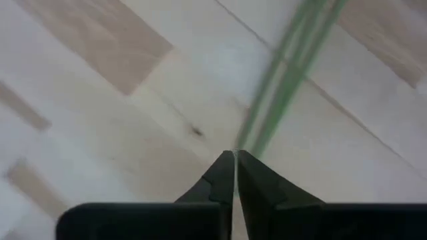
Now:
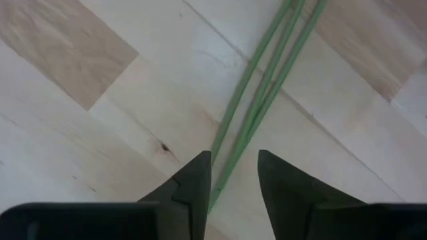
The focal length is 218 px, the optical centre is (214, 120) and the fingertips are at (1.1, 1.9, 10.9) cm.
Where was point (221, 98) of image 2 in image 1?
[249, 85]
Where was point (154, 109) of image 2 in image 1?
[187, 96]
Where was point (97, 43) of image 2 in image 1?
[135, 37]
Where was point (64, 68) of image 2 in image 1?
[107, 60]
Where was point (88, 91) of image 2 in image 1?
[128, 80]
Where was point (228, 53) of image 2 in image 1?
[255, 44]
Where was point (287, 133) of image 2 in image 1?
[313, 117]
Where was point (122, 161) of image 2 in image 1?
[157, 144]
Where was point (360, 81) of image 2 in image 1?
[383, 69]
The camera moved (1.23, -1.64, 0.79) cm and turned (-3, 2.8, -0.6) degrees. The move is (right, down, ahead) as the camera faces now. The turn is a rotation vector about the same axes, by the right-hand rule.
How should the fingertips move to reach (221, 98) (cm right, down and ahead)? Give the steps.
Match in image 1: (249, 85)
Lens distortion: small
With the camera's turn undone = (249, 85) rotated by (3, -2.8, 0.6) degrees = (239, 74)
Shift in y = 74 - 98 = -24 px
Pixels from centre = 74 - 120 = -46 px
Depth = (focal length · move down - pixels from centre · move ahead) / shift = (218 · (-1.64) - (-46) · 0.79) / (-24) = (-357.52 - (-36.34)) / (-24) = -321.18 / (-24) = 13.4 cm
Right of the camera = (x - centre x) · depth / focal length = (221 - 214) · 13.4 / 218 = 0.4 cm
Down from the camera = (y - centre y) · depth / focal length = (98 - 120) · 13.4 / 218 = -1.4 cm
Offset = (right, down, depth) - fingertips = (0.4, -1.4, 13.4) - (1.1, 1.9, 10.9) = (-0.7, -3.3, 2.5) cm
Would the fingertips close on that exact spot? no
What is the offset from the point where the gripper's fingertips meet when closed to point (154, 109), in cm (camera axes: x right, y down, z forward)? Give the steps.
Match in image 1: (187, 96)
Lens distortion: small
With the camera's turn undone = (187, 96) rotated by (3, -2.8, 0.6) degrees = (176, 84)
Shift in y = 84 - 109 = -25 px
Pixels from centre = 84 - 120 = -36 px
Depth = (focal length · move down - pixels from centre · move ahead) / shift = (218 · (-1.64) - (-36) · 0.79) / (-25) = (-357.52 - (-28.44)) / (-25) = -329.08 / (-25) = 13.2 cm
Right of the camera = (x - centre x) · depth / focal length = (154 - 214) · 13.2 / 218 = -3.6 cm
Down from the camera = (y - centre y) · depth / focal length = (109 - 120) · 13.2 / 218 = -0.7 cm
Offset = (right, down, depth) - fingertips = (-3.6, -0.7, 13.2) - (1.1, 1.9, 10.9) = (-4.7, -2.6, 2.3) cm
Would the fingertips close on that exact spot? no
